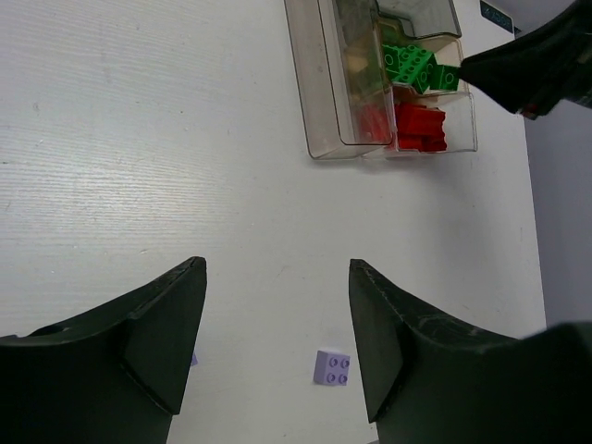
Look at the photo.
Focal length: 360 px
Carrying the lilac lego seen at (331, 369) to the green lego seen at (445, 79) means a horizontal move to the right in the frame.
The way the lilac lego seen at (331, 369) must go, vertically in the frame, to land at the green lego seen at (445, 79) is up.
